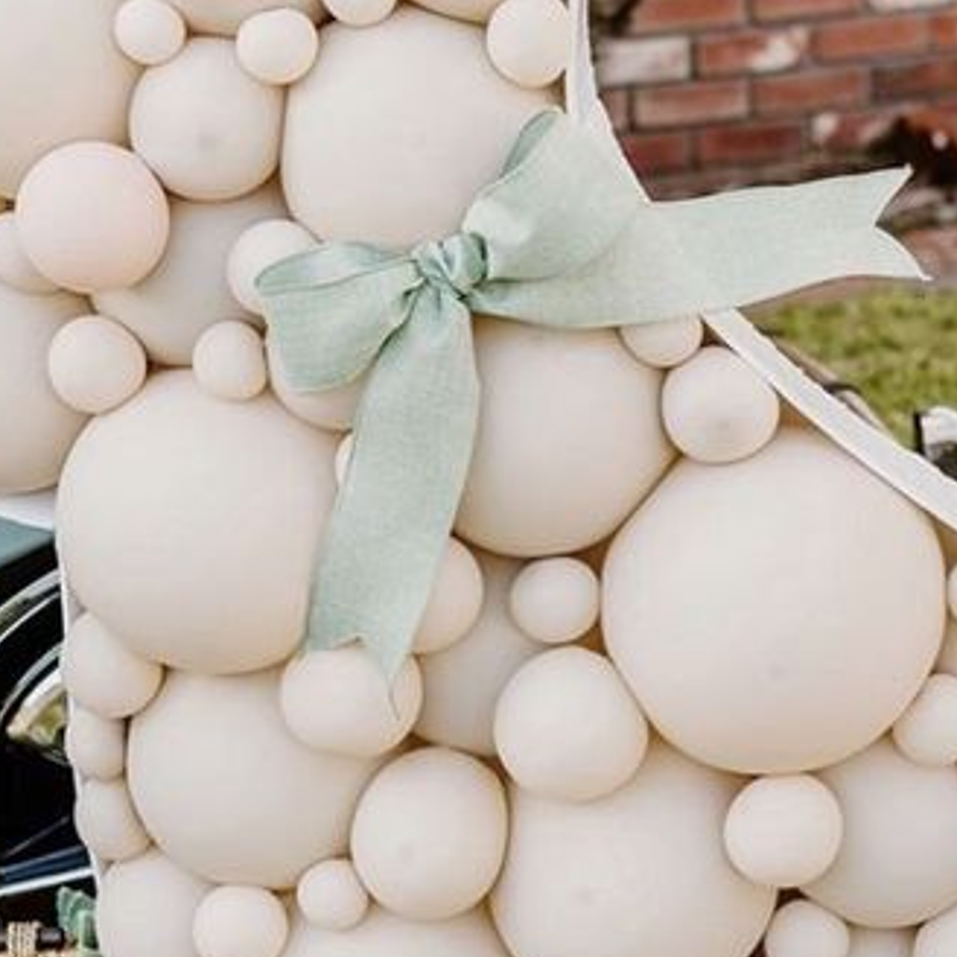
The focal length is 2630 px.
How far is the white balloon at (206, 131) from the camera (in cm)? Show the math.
Edges: (206, 38), (206, 204)
Physical size ≈ 10.5 cm
Size in the image = 204 - 38 = 166 px
Depth = focal length · physical size / size in the image = 2630 · 10.5 / 166 = 166.4 cm
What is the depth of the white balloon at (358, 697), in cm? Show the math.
Edges: (278, 704), (421, 704)
Physical size ≈ 9.2 cm
Size in the image = 421 - 278 = 143 px
Depth = focal length · physical size / size in the image = 2630 · 9.2 / 143 = 169.2 cm
